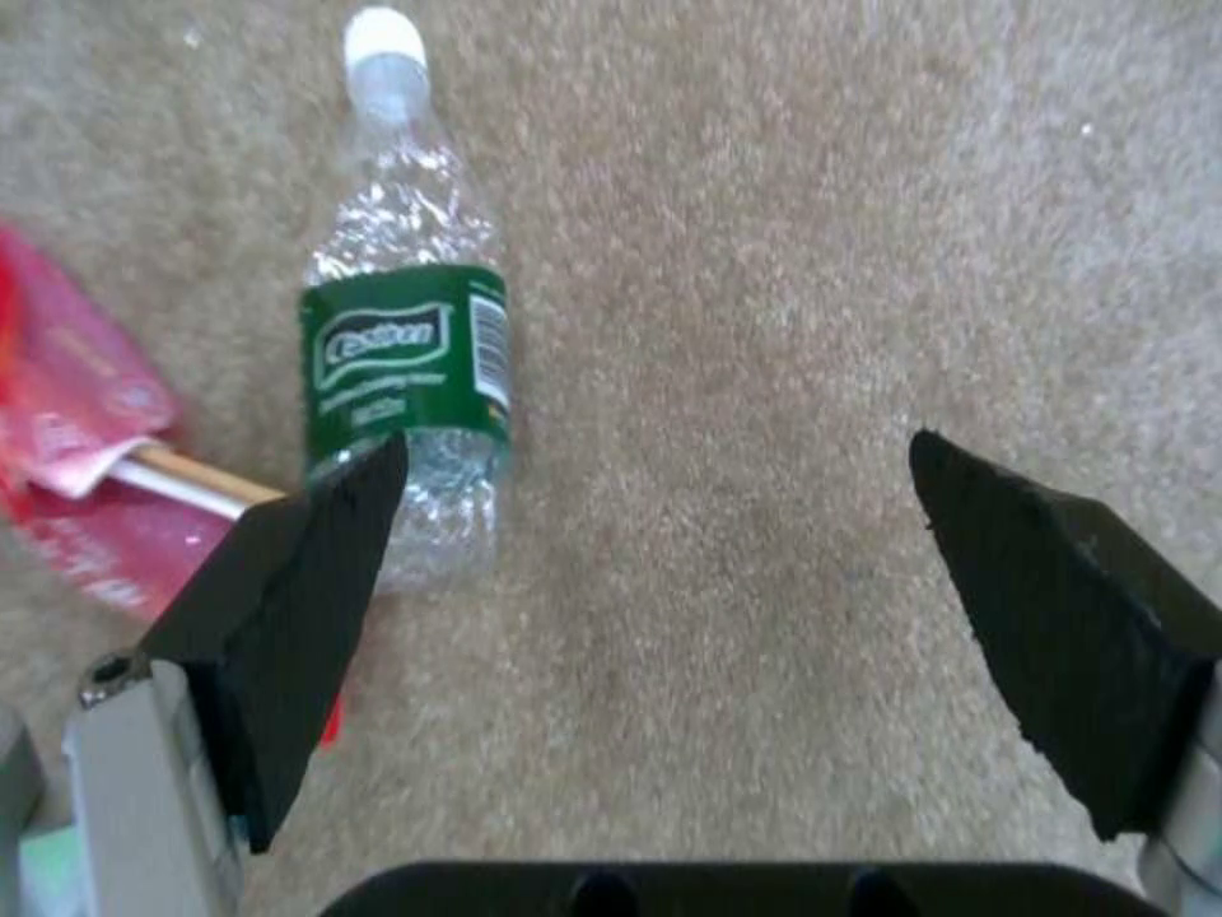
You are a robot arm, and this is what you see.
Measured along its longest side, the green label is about 2.6 inches.
